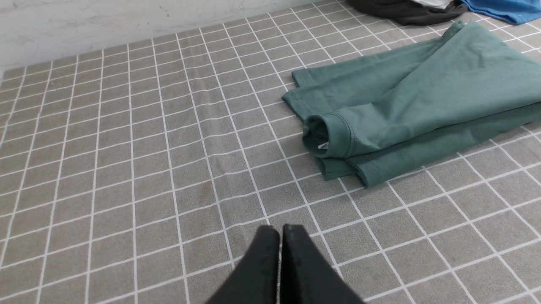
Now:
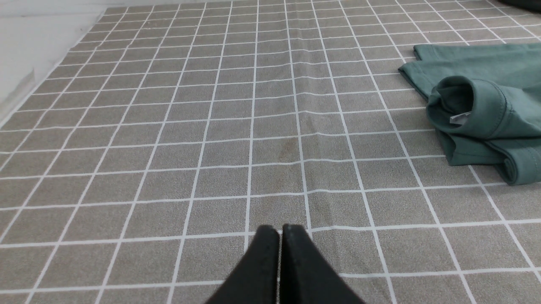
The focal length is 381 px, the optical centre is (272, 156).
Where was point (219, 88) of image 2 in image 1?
[135, 144]
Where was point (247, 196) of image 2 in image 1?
[179, 244]
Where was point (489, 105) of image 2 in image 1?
[340, 137]
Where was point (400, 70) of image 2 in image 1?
[282, 98]
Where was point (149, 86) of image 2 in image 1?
[71, 155]
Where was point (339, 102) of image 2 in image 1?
[239, 139]
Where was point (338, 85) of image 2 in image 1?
[236, 122]
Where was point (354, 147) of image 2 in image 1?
[256, 180]
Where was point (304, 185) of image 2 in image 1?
[222, 223]
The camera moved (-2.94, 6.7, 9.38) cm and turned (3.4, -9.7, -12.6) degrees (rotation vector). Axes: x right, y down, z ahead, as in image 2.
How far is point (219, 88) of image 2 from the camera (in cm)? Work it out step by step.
In image 1: (135, 144)
Lens distortion: small
Without the rotation = (135, 144) rotated by (-3.4, 9.7, 12.6) degrees = (207, 145)
Disparity in y = 145 - 88 = 57 px
Pixels from centre = 145 - 156 = -11 px
Depth = (focal length * move down - pixels from centre * move ahead) / disparity = (381 * 6.7 - (-11) * 9.38) / 57 = (2552.7 - (-103.18)) / 57 = 2655.88 / 57 = 46.6 cm
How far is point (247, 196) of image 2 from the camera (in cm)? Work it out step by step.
In image 1: (179, 244)
Lens distortion: small
Without the rotation = (179, 244) rotated by (-3.4, 9.7, 12.6) degrees = (225, 250)
Disparity in y = 250 - 196 = 54 px
Pixels from centre = 250 - 156 = 94 px
Depth = (focal length * move down - pixels from centre * move ahead) / disparity = (381 * 6.7 - 94 * 9.38) / 54 = (2552.7 - 881.72) / 54 = 1670.98 / 54 = 30.9 cm
